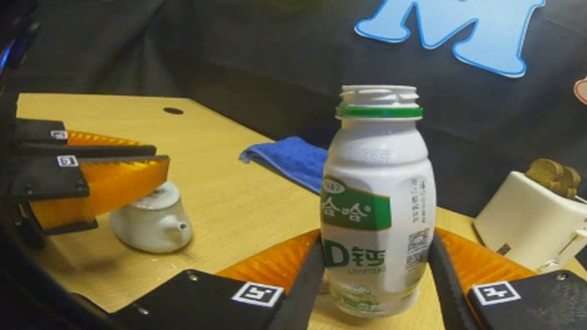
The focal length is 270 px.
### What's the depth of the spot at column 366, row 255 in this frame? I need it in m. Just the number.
0.115

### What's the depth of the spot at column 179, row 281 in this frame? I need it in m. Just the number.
0.085

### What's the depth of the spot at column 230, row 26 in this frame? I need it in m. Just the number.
0.735

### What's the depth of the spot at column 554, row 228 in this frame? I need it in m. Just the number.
0.224

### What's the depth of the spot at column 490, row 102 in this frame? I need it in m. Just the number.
0.431

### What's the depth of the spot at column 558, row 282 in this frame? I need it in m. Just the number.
0.051

